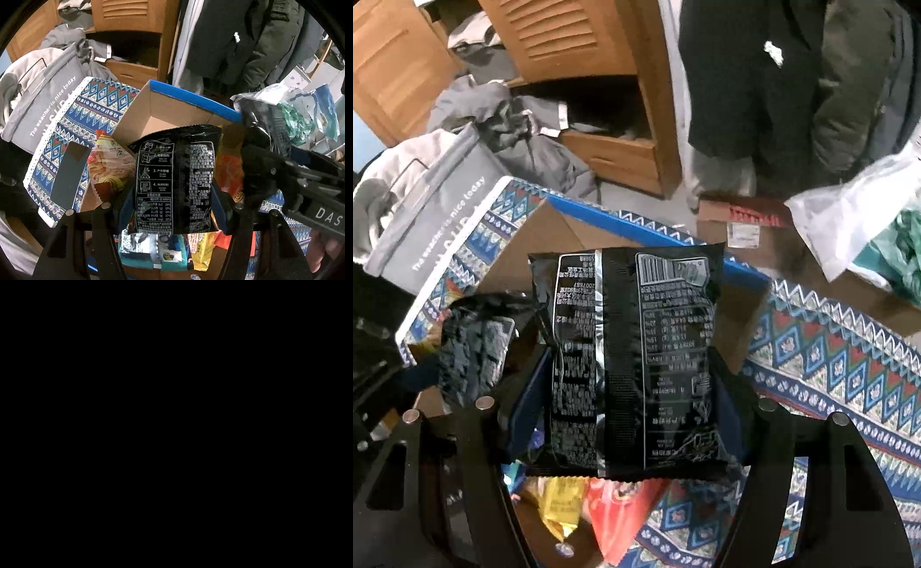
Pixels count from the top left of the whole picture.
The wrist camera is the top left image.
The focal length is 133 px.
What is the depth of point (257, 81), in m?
0.357
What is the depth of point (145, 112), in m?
0.266
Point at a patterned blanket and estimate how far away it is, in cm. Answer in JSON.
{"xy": [86, 112], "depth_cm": 29.1}
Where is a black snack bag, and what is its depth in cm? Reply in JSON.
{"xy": [174, 183], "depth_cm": 10.1}
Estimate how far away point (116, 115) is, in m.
0.302
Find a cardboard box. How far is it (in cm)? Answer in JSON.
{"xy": [138, 120], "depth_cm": 23.8}
